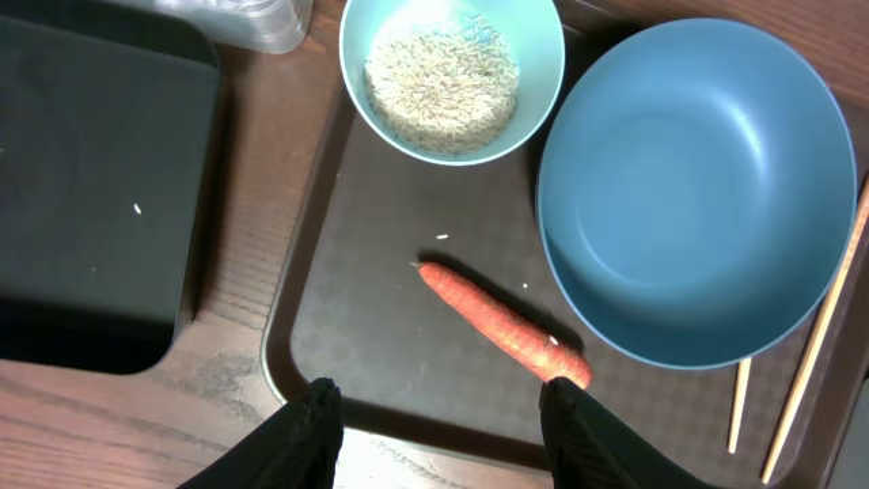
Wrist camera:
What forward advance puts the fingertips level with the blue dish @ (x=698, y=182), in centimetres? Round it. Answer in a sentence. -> The approach-axis offset between the TCP and the blue dish @ (x=698, y=182) is 22 cm.
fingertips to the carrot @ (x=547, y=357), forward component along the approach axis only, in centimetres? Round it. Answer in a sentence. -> In the pointing direction, the distance still to close between the jaws and the carrot @ (x=547, y=357) is 14 cm.
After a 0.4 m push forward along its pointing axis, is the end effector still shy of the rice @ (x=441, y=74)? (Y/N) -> N
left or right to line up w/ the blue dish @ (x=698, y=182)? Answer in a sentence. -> In this image, the blue dish @ (x=698, y=182) sits on the gripper's right.
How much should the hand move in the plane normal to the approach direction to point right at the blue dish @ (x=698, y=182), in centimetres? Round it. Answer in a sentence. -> To line the gripper up with the blue dish @ (x=698, y=182) in its own frame, it should move 18 cm right and 2 cm down.
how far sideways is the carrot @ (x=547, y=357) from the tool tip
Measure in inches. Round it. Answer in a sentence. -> The lateral offset of the carrot @ (x=547, y=357) from the gripper fingertips is 3 in right.
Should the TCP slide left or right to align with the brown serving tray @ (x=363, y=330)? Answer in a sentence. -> Relative to the end effector, the brown serving tray @ (x=363, y=330) falls on the left.
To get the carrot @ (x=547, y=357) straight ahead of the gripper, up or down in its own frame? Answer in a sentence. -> To aim directly at the carrot @ (x=547, y=357), the end effector must shift, in its own frame, down.
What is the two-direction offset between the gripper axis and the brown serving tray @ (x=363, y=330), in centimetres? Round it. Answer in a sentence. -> To center the brown serving tray @ (x=363, y=330) on the tool axis, the gripper moves 5 cm left and 10 cm down.
